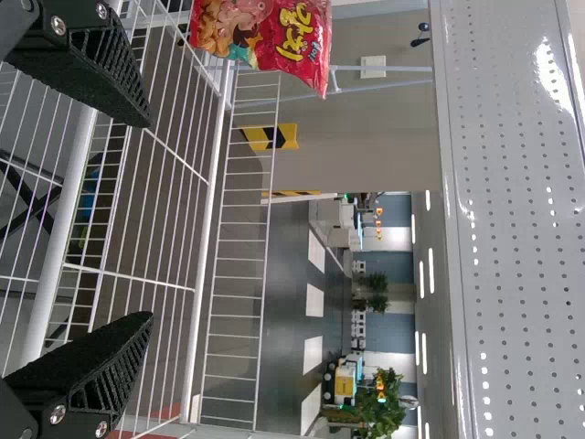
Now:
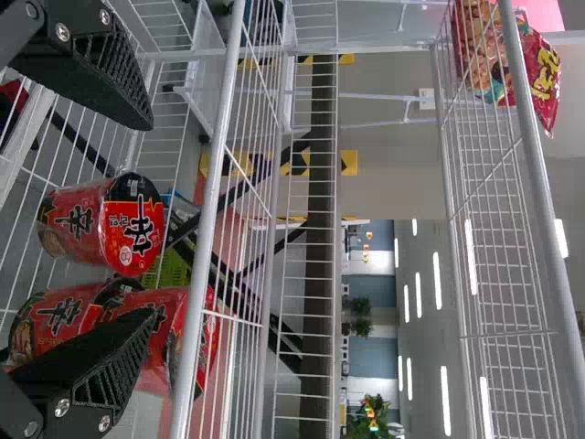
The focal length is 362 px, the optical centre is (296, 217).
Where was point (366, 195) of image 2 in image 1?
[381, 166]
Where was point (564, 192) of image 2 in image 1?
out of view
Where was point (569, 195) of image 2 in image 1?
out of view
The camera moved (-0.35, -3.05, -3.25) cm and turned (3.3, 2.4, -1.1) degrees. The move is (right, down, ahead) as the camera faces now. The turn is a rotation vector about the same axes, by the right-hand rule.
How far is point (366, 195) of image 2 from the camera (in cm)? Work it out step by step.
In image 1: (381, 166)
Lens distortion: small
With the camera's turn undone = (381, 166) rotated by (-3.3, -2.4, 1.1) degrees = (365, 189)
Parallax in y = 189 - 195 = -6 px, too small to triangulate
Depth by eye: about 200.1 cm
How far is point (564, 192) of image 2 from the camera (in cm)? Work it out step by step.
In image 1: out of view, so can't triangulate
Depth by eye: about 184.0 cm
